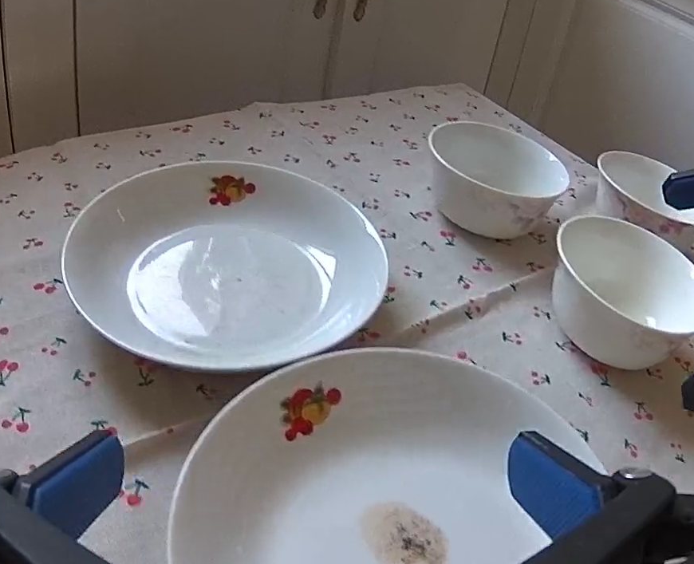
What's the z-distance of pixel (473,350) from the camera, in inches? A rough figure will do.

13 inches

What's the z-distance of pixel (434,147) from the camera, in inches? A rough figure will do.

17 inches

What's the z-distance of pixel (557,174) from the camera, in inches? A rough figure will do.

17 inches

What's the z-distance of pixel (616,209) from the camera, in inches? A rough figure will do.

17 inches

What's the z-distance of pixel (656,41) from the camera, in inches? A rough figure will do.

31 inches

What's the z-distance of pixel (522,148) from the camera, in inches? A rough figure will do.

18 inches

